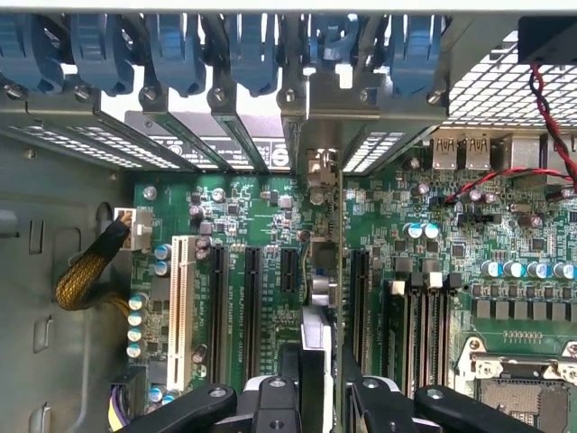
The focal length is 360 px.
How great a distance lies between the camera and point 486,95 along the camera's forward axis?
0.135 m

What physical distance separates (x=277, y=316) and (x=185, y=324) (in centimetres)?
5.3

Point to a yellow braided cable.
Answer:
(86, 280)

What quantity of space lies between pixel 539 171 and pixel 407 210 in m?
0.071

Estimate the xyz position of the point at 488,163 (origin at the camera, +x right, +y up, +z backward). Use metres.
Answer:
(0.110, 0.031, -0.192)

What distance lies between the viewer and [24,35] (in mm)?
89

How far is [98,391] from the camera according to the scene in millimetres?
194

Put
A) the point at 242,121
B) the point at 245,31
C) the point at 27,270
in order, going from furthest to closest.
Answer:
the point at 27,270, the point at 242,121, the point at 245,31

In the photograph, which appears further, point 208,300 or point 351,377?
point 208,300

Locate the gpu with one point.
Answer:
(317,302)

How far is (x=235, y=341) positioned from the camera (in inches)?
8.26

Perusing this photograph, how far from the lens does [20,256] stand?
0.459 feet

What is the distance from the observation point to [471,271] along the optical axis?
0.206 metres

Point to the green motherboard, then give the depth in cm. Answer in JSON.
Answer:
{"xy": [244, 203], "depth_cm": 21.2}

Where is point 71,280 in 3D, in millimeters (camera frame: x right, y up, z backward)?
(-89, -25, -145)

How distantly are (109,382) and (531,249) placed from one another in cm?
25.8

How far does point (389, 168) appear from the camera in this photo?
0.209 meters

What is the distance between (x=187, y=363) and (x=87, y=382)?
0.051 meters

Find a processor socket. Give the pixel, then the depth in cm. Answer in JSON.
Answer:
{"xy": [523, 389], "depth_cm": 20.1}

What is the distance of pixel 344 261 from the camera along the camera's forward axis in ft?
0.680

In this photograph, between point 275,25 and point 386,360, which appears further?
point 386,360
